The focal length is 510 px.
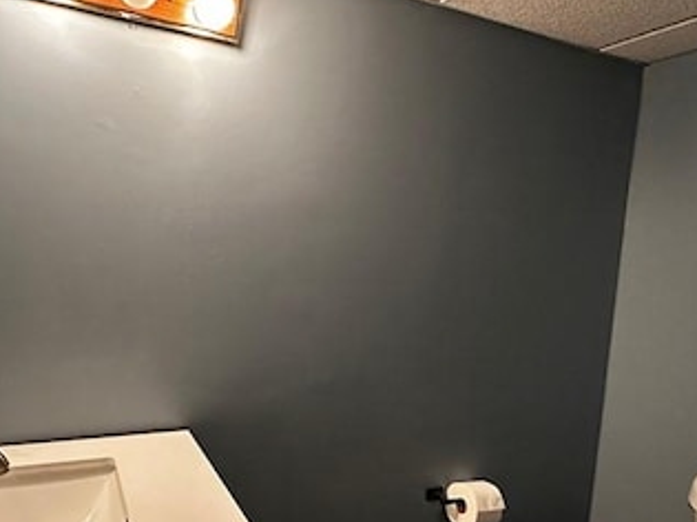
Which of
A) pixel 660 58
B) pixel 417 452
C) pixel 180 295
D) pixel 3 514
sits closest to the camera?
pixel 3 514

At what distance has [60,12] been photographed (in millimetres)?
1169

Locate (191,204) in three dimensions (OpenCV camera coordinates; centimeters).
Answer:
(-42, -14, 132)

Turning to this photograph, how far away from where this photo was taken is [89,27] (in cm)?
120

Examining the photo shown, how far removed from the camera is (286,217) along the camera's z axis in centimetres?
144

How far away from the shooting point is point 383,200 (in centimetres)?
159

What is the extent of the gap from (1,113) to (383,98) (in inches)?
39.8

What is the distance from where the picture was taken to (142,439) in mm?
1226

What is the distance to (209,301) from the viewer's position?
1.34 metres

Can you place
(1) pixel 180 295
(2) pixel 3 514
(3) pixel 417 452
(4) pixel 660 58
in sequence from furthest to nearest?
(4) pixel 660 58
(3) pixel 417 452
(1) pixel 180 295
(2) pixel 3 514

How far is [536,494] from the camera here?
193cm

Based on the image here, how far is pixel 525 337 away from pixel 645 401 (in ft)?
1.68

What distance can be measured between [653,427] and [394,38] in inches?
63.5

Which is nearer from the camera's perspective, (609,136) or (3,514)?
(3,514)

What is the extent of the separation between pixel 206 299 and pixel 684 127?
5.73 ft

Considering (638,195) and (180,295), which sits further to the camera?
(638,195)

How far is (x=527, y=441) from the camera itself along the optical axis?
190 centimetres

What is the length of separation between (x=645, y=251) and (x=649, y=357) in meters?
0.39

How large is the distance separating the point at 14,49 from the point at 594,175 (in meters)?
1.86

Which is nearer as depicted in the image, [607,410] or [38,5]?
[38,5]

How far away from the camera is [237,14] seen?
134 cm

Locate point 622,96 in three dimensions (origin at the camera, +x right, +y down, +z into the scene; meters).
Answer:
(0.98, -0.59, 2.05)

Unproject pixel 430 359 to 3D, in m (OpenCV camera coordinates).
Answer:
(0.25, 0.33, 1.69)
